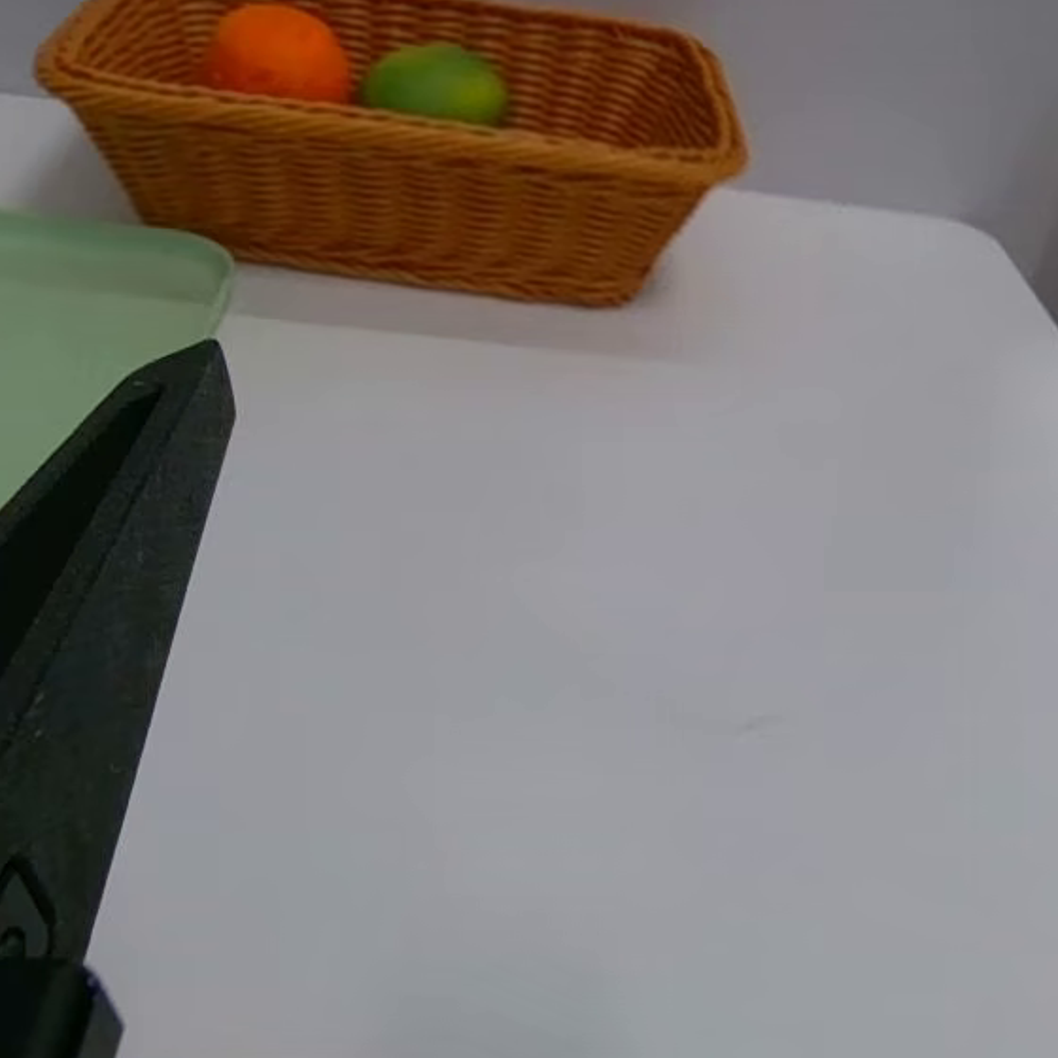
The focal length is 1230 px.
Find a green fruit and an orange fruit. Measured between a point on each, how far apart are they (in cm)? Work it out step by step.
Green fruit: pixel (435, 82), depth ≈ 56.8 cm
Orange fruit: pixel (274, 53), depth ≈ 54.9 cm
Difference across the image ≈ 7.0 cm
Depth difference = 56.8 - 54.9 = 1.9 cm
Straight-line distance = √(difference across the image² + depth difference²) = √(7.0² + 1.9²) = 7.3 cm
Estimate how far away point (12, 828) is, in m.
0.074
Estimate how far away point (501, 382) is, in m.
0.495
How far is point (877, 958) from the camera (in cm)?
30.8
